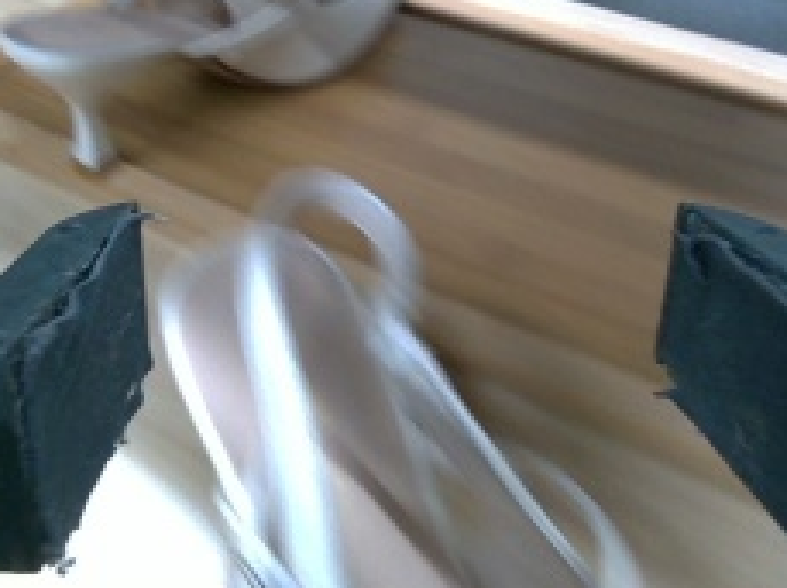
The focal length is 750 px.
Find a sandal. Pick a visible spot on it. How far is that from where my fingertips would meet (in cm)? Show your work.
Where the fingertips would meet: pixel (398, 242), depth ≈ 11.2 cm
Sandal: pixel (276, 15), depth ≈ 31.6 cm
Ahead = object depth − fingertip depth = 31.6 − 11.2 = 20.4 cm
Right of the fingertips ≈ -3.5 cm
Down from the fingertips ≈ -8.4 cm
Total distance = √(ahead² + right² + down²) = √(20.4² + (-3.5)² + (-8.4)²) = 22.3 cm
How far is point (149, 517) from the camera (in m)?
0.219
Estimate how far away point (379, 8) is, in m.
0.375
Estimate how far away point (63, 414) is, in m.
0.072
